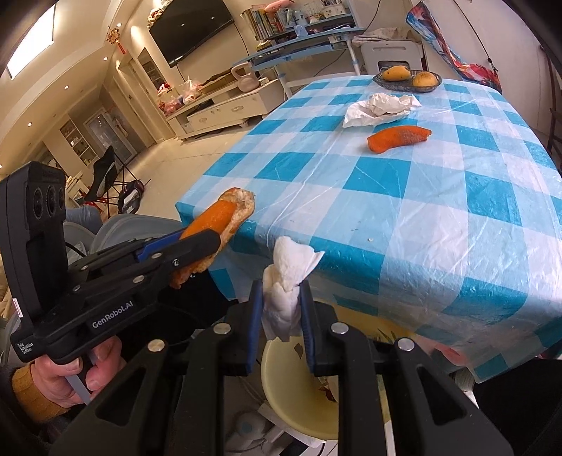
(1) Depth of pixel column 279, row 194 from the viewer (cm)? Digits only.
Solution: 20
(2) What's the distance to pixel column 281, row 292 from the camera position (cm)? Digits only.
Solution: 11
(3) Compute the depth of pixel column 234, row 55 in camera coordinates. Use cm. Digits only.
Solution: 141
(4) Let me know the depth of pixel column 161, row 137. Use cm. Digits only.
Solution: 329
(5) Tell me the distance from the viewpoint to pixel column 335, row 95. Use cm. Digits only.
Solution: 34
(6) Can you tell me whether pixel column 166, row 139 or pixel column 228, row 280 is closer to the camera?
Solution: pixel column 228, row 280
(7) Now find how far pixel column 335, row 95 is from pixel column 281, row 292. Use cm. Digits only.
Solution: 39
